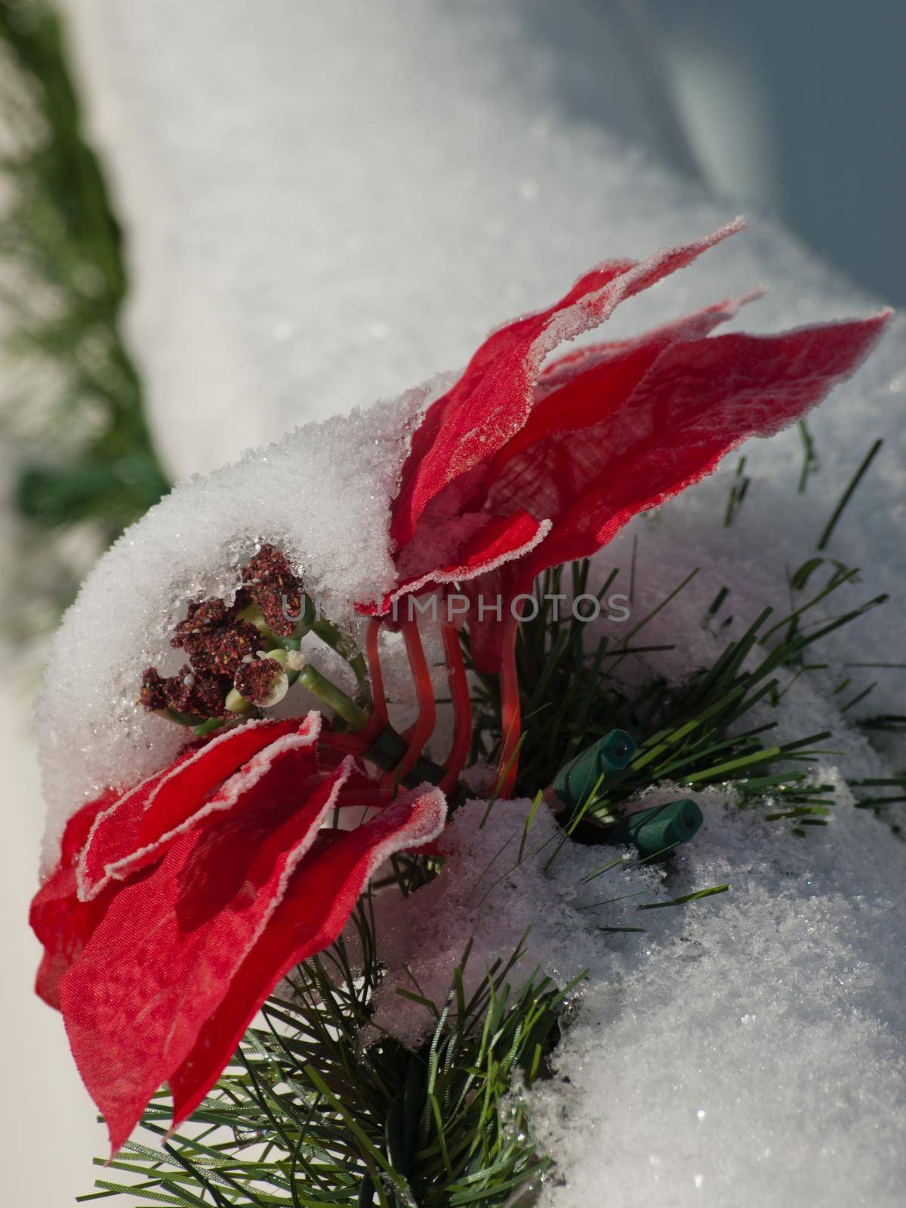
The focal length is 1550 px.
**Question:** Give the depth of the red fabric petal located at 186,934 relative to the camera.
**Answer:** 26.1 cm

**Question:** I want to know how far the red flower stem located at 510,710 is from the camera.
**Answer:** 29.4 cm

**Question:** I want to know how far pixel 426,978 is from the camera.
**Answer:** 29.0 cm

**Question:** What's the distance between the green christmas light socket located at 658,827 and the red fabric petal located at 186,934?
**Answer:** 8.7 cm

